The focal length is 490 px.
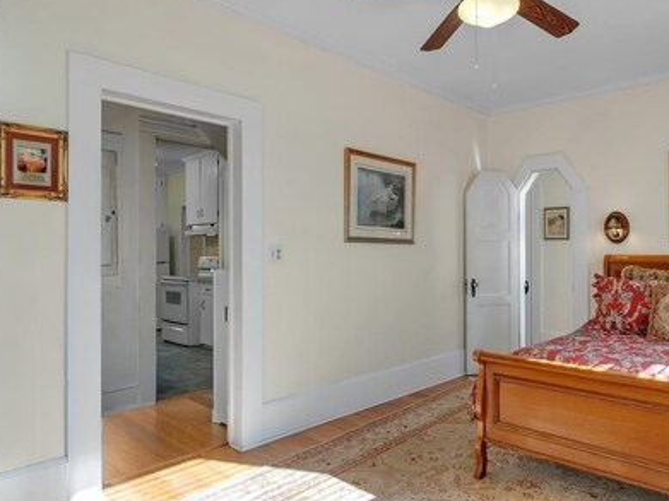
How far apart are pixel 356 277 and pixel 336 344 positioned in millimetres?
553

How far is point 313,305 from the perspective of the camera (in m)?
3.58

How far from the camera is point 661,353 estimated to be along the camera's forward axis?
2.66 meters

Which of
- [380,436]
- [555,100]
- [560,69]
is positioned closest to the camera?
[380,436]

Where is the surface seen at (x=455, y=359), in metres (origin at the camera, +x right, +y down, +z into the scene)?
(1.25, 1.11, 4.79)

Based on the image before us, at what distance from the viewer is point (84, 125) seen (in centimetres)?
259

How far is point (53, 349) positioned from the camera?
8.15ft

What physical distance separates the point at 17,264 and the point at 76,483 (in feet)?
3.60

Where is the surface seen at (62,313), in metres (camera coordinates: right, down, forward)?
(-1.30, 0.31, 2.52)

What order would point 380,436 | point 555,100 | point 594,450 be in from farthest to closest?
point 555,100 → point 380,436 → point 594,450

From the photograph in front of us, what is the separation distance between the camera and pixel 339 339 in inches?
148

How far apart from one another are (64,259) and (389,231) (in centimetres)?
240

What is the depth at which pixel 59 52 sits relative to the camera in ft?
8.30

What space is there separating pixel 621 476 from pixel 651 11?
2743mm

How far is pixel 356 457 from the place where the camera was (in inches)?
116

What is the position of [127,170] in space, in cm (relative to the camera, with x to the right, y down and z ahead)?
(-166, -65, 424)

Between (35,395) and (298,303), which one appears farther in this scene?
(298,303)

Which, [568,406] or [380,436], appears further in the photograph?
[380,436]

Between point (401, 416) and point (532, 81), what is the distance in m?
3.06

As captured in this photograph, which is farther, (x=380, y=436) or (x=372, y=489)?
(x=380, y=436)

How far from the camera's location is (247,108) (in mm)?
3200

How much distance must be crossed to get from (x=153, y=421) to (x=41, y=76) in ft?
8.21

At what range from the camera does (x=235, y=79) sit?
3.18 meters
